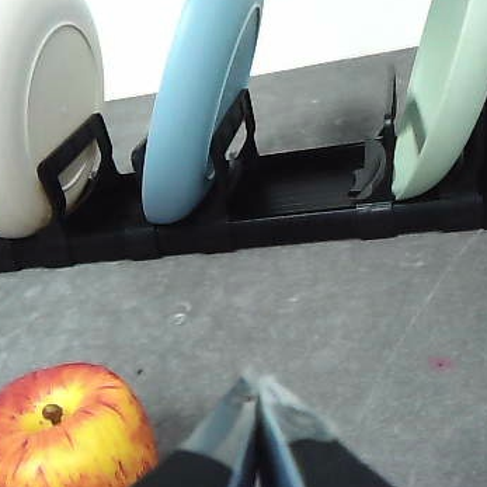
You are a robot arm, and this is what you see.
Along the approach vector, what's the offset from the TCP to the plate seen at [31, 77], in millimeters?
About 303 millimeters, forward only.
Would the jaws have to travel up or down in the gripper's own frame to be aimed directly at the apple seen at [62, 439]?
The gripper should go down.
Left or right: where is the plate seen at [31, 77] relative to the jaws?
Left, as far as I can tell.
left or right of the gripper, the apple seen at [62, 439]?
Left, no doubt.
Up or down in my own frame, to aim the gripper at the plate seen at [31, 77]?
Shift up.
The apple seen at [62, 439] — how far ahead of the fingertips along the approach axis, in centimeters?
7.2 centimeters from the fingertips.
